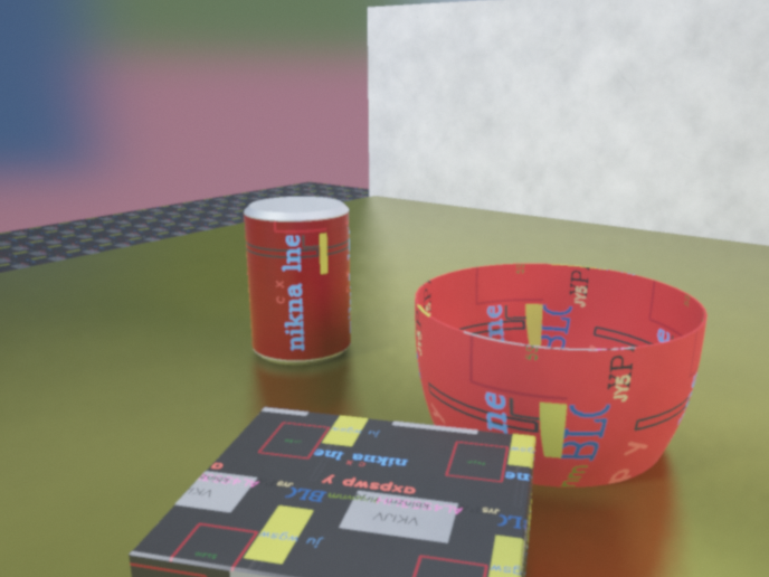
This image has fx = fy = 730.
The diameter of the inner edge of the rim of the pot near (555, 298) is 155 millimeters.
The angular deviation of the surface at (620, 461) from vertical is 17 deg.
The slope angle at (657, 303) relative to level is 88 deg.
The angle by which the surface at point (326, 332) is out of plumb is 0 deg.
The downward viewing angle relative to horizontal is 17 deg.
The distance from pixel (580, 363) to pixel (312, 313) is 226 millimeters.
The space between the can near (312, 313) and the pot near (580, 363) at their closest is 90 millimeters.
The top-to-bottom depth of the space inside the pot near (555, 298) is 71 millimeters.
